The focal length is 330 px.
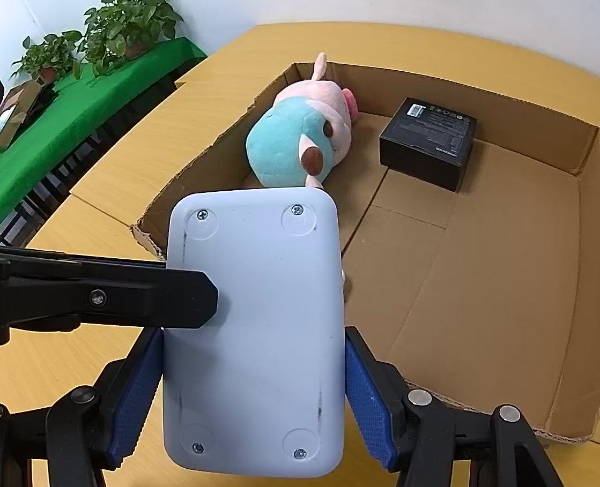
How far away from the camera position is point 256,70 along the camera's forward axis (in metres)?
0.63

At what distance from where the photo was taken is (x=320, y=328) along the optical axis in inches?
4.05

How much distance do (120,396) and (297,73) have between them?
0.47 metres

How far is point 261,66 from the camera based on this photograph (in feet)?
2.11

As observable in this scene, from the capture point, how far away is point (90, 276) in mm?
74

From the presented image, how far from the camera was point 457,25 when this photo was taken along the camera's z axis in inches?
23.64

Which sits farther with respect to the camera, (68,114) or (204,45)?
(204,45)

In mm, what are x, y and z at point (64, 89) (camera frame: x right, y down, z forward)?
(-1075, -745, 1127)

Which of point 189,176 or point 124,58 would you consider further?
point 124,58

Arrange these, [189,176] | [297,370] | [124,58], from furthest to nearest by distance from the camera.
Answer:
1. [124,58]
2. [189,176]
3. [297,370]

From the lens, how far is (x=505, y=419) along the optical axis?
6.5cm

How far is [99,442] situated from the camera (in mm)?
55

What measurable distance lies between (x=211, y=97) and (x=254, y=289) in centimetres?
60.5

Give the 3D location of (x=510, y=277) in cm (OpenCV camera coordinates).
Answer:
(20.5, 3.2, 26.9)

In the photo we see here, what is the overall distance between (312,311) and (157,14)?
1.21 m

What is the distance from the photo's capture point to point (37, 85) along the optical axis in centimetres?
95.5

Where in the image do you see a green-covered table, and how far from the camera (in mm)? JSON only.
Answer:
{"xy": [49, 132], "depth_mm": 801}

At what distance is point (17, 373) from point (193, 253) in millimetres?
443
